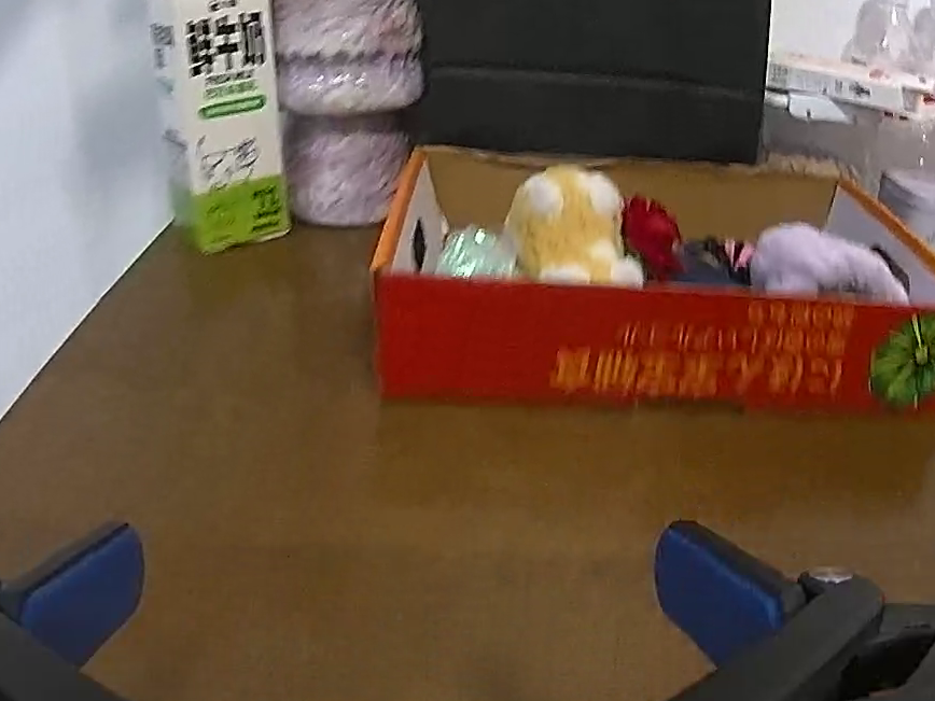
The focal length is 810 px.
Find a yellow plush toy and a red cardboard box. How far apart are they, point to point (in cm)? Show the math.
Yellow plush toy: pixel (562, 222), depth ≈ 40.6 cm
Red cardboard box: pixel (455, 338), depth ≈ 38.1 cm
Offset across the image ≈ 8.3 cm
Depth offset = 40.6 − 38.1 = 2.5 cm
Total distance = √(offset across the image² + depth offset²) = √(8.3² + 2.5²) = 8.7 cm
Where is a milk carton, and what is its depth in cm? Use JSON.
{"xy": [209, 8], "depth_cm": 50.6}
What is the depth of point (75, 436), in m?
0.377
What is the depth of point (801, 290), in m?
0.379
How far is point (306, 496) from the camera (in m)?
0.340
